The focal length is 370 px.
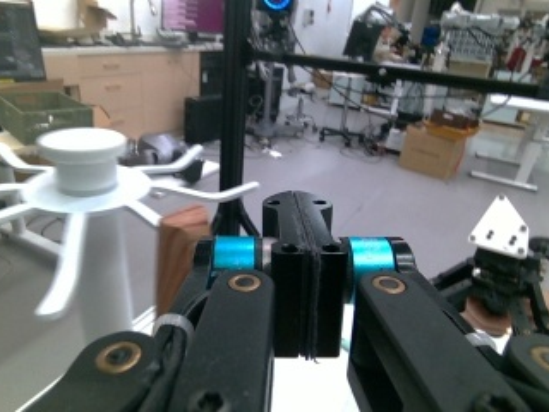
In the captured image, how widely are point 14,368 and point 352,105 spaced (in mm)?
4577

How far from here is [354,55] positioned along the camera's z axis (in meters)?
3.574

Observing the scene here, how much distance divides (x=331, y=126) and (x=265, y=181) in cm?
168.2

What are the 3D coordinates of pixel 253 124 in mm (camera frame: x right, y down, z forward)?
(-223, -827, 3776)

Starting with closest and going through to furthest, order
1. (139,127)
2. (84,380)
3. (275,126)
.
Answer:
(84,380), (139,127), (275,126)

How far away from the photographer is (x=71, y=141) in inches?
4.30

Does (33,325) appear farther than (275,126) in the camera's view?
No

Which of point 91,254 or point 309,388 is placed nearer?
point 91,254

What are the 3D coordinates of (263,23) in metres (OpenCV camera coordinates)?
(-0.041, -0.641, 1.300)

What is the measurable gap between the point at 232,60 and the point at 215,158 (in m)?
1.734

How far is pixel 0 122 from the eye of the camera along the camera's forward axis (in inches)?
57.22

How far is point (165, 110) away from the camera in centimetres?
329.5

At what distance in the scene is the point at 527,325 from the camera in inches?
14.93

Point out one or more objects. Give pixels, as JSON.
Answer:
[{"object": "brown handle", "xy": [180, 249]}]

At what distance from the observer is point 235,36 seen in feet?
4.455

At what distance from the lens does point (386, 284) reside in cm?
7.3

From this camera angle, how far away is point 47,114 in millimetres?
1325

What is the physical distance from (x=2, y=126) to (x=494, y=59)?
3496 mm
